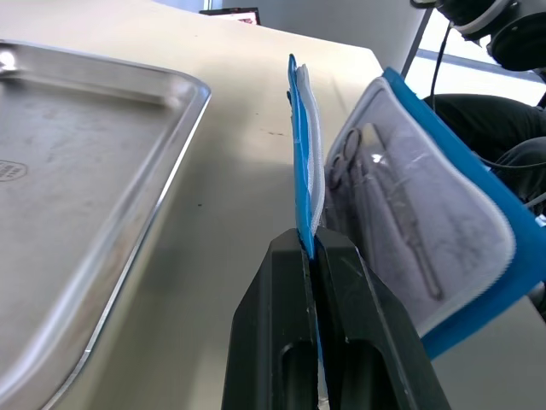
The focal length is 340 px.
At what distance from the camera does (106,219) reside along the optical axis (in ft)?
0.59

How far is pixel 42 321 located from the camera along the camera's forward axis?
0.422 ft

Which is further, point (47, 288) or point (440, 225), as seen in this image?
point (47, 288)

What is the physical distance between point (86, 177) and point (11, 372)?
126mm

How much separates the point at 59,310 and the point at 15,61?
27.5cm

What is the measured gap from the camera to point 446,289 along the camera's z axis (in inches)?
3.97

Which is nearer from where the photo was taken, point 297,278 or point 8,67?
point 297,278

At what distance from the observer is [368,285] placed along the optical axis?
0.221 feet

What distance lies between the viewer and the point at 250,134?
0.28 m

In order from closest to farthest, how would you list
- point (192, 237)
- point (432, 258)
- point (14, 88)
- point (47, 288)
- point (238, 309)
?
point (238, 309)
point (432, 258)
point (47, 288)
point (192, 237)
point (14, 88)

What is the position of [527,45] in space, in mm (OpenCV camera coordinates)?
(224, -142, 292)

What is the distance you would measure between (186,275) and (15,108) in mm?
227

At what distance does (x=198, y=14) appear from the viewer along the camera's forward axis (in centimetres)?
63.4

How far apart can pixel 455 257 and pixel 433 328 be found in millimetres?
23

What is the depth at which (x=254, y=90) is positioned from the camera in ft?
1.20

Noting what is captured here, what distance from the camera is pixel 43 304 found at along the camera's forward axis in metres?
0.14

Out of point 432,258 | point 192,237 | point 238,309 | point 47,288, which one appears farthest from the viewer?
point 192,237

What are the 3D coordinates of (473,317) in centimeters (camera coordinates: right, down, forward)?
(5.8, 3.3, 9.6)

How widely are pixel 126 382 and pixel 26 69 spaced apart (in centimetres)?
31.3

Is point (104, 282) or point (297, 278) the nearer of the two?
point (297, 278)

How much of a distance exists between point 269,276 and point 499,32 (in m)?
0.34

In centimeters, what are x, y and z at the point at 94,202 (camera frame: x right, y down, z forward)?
(-10.5, -0.2, 19.1)

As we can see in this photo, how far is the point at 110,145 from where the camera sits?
0.786 feet
